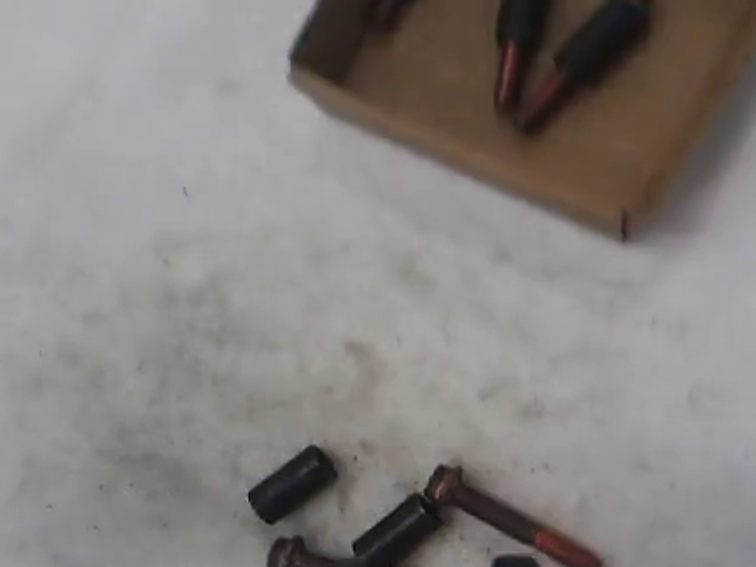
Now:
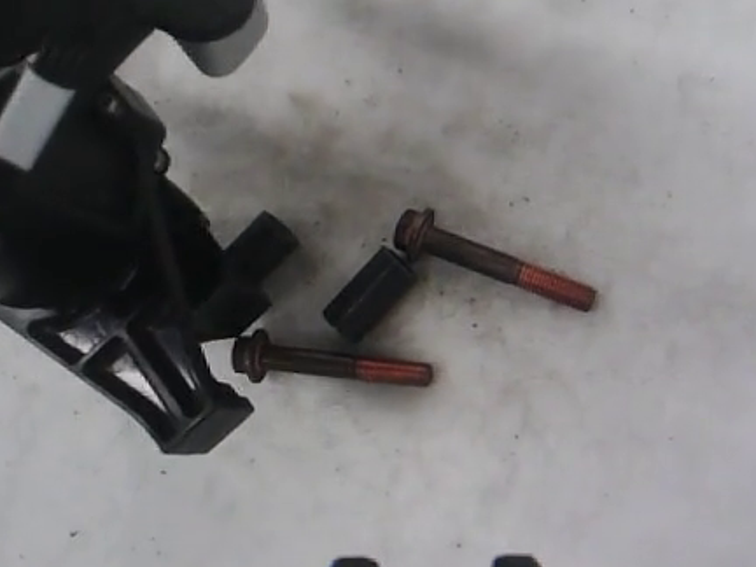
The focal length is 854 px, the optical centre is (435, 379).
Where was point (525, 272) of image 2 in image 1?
[541, 534]
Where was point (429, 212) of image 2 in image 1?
[459, 469]
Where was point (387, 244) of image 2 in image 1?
[418, 490]
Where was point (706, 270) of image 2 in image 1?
[698, 557]
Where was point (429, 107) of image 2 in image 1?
[468, 373]
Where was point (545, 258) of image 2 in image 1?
[557, 522]
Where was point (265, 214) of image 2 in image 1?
[312, 446]
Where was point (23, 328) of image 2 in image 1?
moved
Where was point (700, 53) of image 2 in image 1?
[709, 367]
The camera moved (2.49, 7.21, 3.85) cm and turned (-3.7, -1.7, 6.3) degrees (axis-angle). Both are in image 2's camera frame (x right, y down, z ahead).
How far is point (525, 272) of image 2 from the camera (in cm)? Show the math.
Match in image 1: (541, 534)
Lens distortion: small
With the camera's turn undone = (541, 534) rotated by (3.7, 1.7, -6.3) degrees = (579, 464)
Shift in y = 464 - 272 = 192 px
Pixels from centre = 464 - 379 = 85 px
Depth = (focal length · move down - pixels from centre · move ahead) / shift = (854 · 7.21 - 85 · 3.85) / 192 = (6157.34 - 327.25) / 192 = 5830.09 / 192 = 30.4 cm
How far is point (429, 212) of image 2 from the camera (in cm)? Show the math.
Match in image 1: (459, 469)
Lens distortion: small
With the camera's turn undone = (459, 469) rotated by (3.7, 1.7, -6.3) degrees = (491, 409)
Shift in y = 409 - 212 = 197 px
Pixels from centre = 409 - 379 = 30 px
Depth = (focal length · move down - pixels from centre · move ahead) / shift = (854 · 7.21 - 30 · 3.85) / 197 = (6157.34 - 115.5) / 197 = 6041.84 / 197 = 30.7 cm
